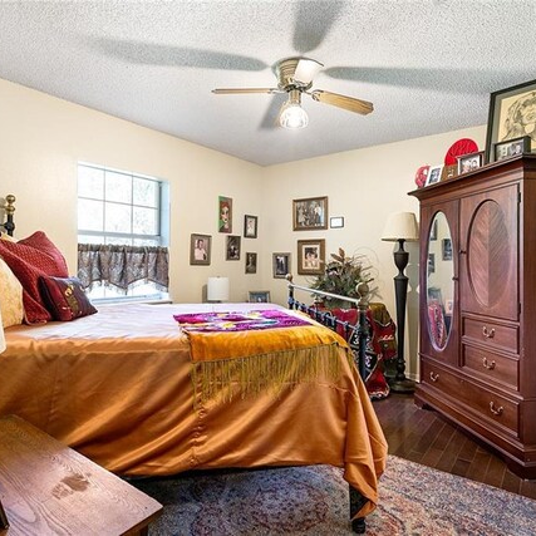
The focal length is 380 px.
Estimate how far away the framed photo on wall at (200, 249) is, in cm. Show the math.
Edge pixels: (201, 233), (199, 266)
Actual size ≈ 35.2 cm
Size in pixels = sqrt((201 - 199)^2 + (266 - 233)^2) = 33 px
Depth = focal length * actual size / size in pixels = 380 * 35.2 / 33 = 405.3 cm
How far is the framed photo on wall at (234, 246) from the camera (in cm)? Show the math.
Edge pixels: (233, 235), (232, 260)
Actual size ≈ 30.4 cm
Size in pixels = sqrt((233 - 232)^2 + (260 - 235)^2) = 25 px
Depth = focal length * actual size / size in pixels = 380 * 30.4 / 25 = 462.1 cm
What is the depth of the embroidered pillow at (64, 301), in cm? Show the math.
Edge pixels: (39, 278), (96, 312)
Actual size ≈ 36.1 cm
Size in pixels = sqrt((96 - 39)^2 + (312 - 278)^2) = 66 px
Depth = focal length * actual size / size in pixels = 380 * 36.1 / 66 = 207.8 cm
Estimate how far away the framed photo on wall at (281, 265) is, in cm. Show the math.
Edge pixels: (281, 252), (281, 278)
Actual size ≈ 33.4 cm
Size in pixels = 278 - 252 = 26 px
Depth = focal length * actual size / size in pixels = 380 * 33.4 / 26 = 488.2 cm
